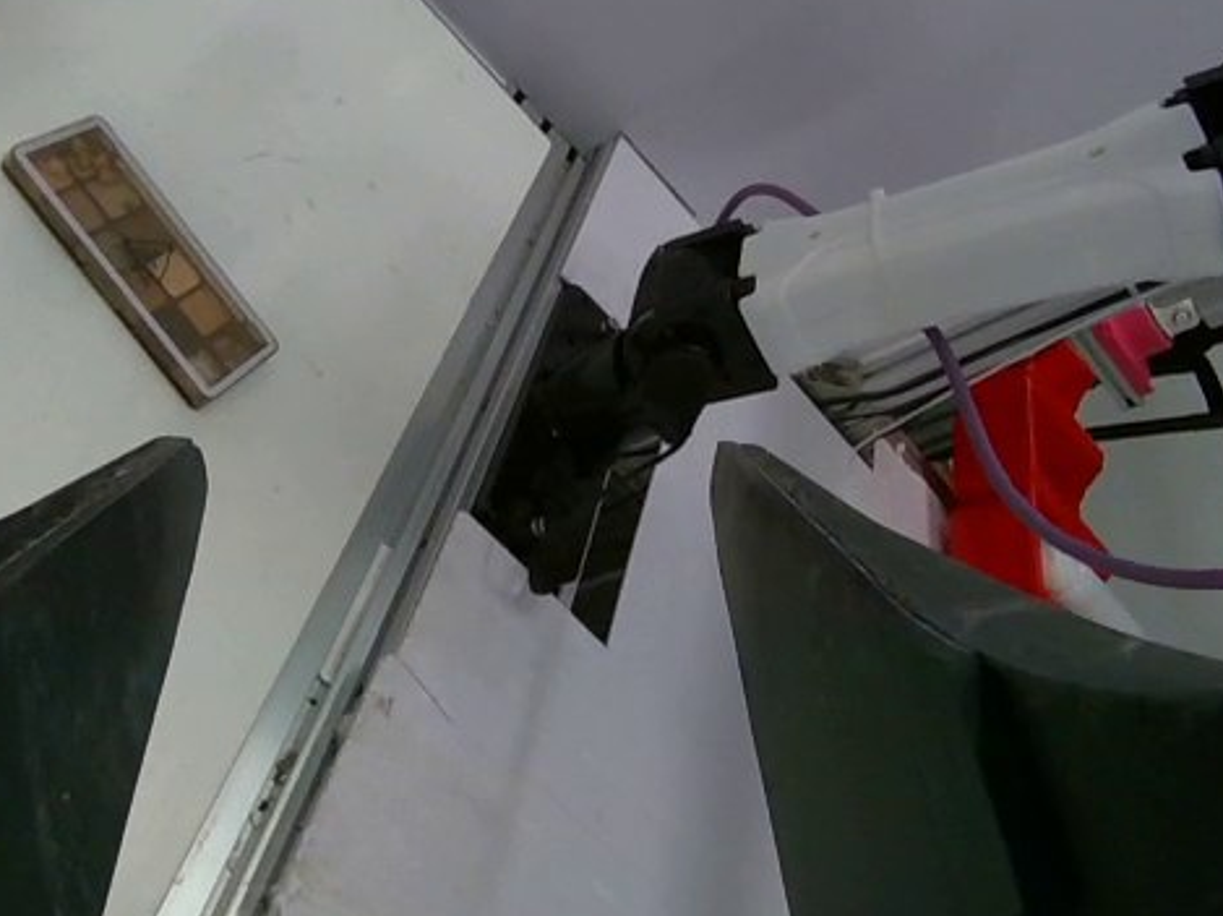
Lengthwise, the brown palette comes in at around 5.1in.
